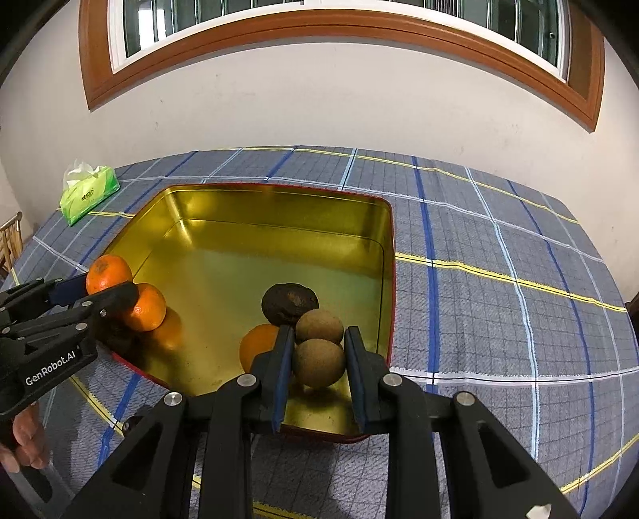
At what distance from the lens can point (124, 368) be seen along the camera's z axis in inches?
5.51

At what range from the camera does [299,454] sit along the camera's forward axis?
0.11 metres

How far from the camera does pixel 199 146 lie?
546 mm

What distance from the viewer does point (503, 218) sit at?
0.27 meters

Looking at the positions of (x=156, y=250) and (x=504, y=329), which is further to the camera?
(x=156, y=250)

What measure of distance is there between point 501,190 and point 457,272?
26.9cm

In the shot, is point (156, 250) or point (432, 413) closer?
point (432, 413)

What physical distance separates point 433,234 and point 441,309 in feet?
0.31

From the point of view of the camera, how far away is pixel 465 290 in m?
0.19

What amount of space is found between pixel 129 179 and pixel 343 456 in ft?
1.88

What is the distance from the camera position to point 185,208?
243 millimetres

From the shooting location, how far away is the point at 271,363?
8.8 centimetres

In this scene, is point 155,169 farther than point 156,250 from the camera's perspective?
Yes

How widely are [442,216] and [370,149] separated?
31.6cm

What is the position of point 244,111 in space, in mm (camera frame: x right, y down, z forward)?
(-170, -371, 470)

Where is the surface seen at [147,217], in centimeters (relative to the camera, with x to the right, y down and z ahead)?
(-17.4, -5.5, 20.6)

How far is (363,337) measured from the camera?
0.543 feet

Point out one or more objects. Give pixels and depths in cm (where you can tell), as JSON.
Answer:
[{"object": "dark brown fruit", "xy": [289, 304], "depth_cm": 15.2}, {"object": "wooden chair", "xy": [10, 243]}, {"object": "small orange", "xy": [260, 345], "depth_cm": 12.9}, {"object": "tan round longan", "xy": [318, 362], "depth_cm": 10.1}]
